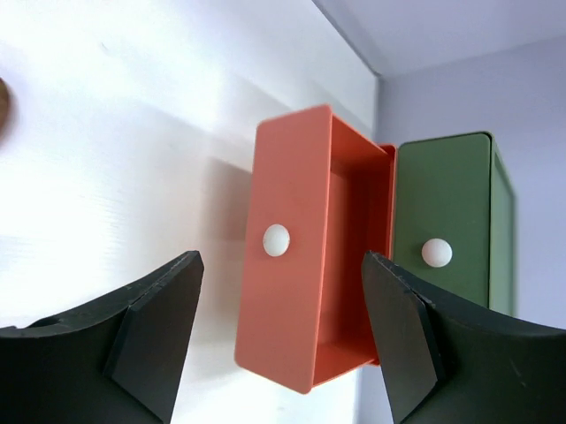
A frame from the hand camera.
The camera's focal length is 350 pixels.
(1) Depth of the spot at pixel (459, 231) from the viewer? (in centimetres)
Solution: about 25.6 cm
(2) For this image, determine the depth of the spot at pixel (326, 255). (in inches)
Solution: about 12.6 in
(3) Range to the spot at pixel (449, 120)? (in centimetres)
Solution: about 61.0 cm
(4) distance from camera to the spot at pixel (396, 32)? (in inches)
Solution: about 22.4 in
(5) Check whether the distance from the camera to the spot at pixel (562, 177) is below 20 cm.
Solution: no
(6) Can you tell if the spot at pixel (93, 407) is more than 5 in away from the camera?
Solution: no
